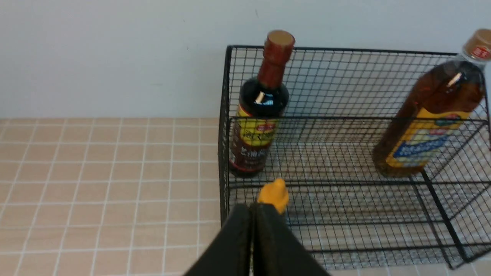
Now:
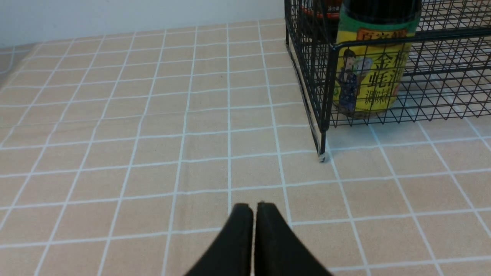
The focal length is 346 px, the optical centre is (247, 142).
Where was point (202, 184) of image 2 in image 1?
out of view
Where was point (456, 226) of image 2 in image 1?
out of view
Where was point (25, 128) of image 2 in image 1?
[5, 232]
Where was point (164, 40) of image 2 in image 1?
[119, 133]
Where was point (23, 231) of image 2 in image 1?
out of view
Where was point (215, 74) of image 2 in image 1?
[159, 182]
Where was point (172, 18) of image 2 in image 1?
[127, 111]
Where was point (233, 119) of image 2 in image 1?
[169, 235]
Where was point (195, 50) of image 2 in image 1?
[145, 149]
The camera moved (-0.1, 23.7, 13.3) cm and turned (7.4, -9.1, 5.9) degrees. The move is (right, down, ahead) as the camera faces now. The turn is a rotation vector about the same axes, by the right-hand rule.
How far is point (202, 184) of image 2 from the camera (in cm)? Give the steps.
In image 1: out of view, so can't triangulate
Depth ≈ 30.8 cm
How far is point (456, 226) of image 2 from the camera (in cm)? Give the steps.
In image 1: out of view, so can't triangulate
Depth ≈ 26.7 cm
